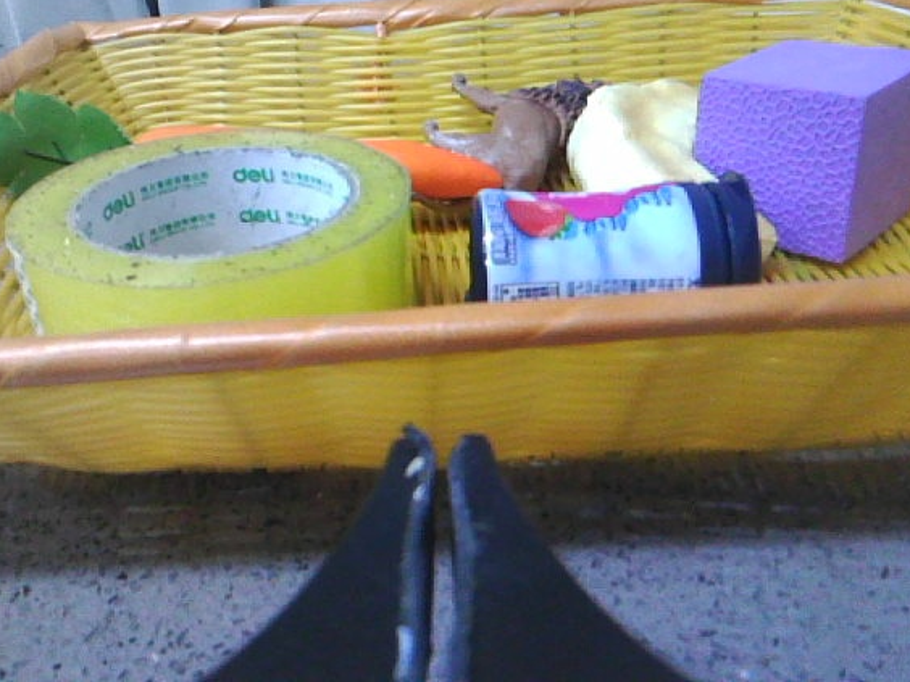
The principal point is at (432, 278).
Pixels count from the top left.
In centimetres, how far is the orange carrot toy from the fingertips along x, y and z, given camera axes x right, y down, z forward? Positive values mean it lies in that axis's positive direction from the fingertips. (-0.3, -7.5, 19.1)
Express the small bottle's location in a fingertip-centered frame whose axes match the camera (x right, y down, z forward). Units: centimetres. (5.2, -4.3, 10.4)
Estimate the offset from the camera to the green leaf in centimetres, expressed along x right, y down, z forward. (-14.7, -5.1, 29.2)
